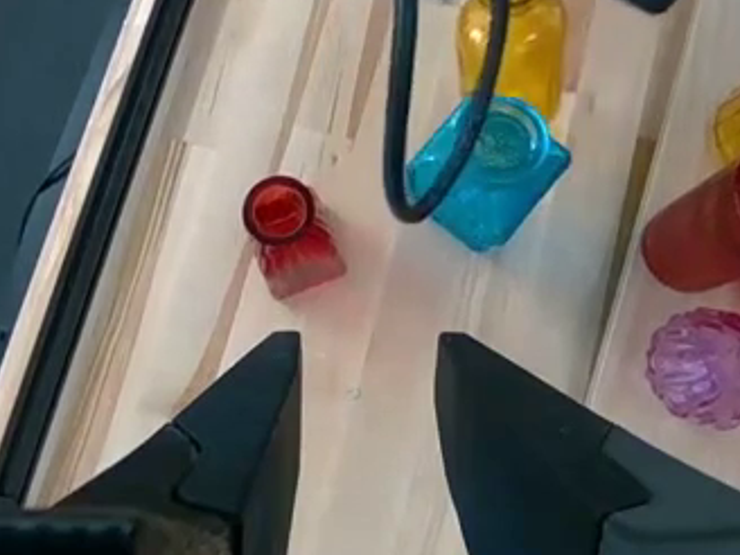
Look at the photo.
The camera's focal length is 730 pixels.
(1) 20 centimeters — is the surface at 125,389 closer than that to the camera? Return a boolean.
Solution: false
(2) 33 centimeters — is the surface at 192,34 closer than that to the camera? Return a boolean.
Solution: false
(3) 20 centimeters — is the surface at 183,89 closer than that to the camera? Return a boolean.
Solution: false
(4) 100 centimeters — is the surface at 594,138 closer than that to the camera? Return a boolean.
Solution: true
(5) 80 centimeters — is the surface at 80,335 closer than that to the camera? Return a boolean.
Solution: true
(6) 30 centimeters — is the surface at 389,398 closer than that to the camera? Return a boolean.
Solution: false
